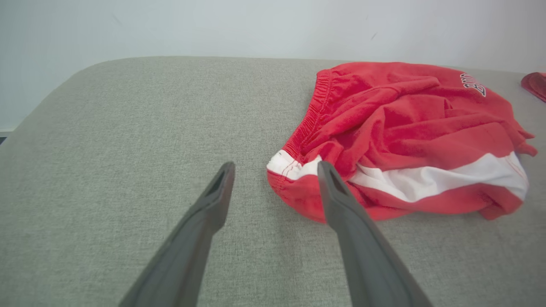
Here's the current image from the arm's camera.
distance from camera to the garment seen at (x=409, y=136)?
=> 187 mm
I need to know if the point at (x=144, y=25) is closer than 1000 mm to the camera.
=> yes
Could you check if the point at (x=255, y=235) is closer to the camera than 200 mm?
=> yes
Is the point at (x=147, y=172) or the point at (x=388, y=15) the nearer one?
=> the point at (x=147, y=172)
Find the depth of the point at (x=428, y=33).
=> 516 mm
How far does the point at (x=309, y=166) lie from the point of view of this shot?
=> 155 mm
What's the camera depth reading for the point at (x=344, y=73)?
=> 252 mm
